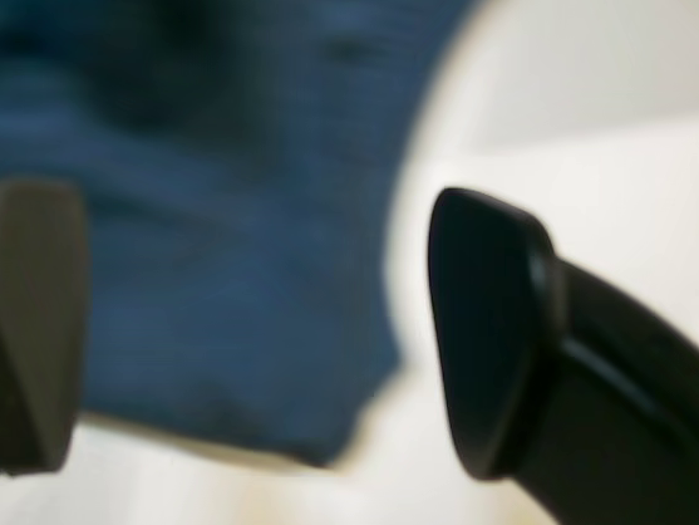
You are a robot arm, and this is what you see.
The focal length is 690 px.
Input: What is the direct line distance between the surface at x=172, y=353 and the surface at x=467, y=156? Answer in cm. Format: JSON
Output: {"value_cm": 11.2}
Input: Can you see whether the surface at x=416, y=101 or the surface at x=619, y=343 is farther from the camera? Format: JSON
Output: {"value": "surface at x=416, y=101"}
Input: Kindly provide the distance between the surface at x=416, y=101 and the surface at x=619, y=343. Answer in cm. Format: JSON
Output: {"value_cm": 15.5}
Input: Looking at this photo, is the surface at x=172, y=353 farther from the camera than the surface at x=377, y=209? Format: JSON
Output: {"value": false}
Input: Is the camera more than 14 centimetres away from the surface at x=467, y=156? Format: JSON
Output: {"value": true}
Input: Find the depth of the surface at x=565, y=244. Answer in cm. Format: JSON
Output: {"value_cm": 24.0}
